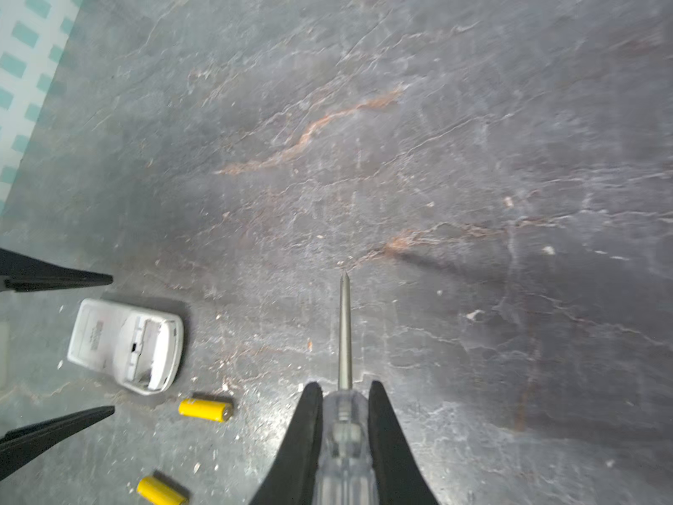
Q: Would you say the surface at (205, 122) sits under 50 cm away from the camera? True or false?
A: True.
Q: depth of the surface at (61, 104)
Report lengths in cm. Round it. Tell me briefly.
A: The range from the camera to the surface at (61, 104) is 47 cm.
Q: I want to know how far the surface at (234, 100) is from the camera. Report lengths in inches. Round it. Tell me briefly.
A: Relative to the camera, the surface at (234, 100) sits at a depth of 11 in.
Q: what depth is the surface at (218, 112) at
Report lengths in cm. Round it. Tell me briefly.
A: The distance from the camera to the surface at (218, 112) is 28 cm.
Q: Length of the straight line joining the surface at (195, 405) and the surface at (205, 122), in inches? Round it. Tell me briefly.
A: A string stretched from the surface at (195, 405) to the surface at (205, 122) would measure 9 in.
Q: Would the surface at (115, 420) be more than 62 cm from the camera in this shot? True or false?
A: False.
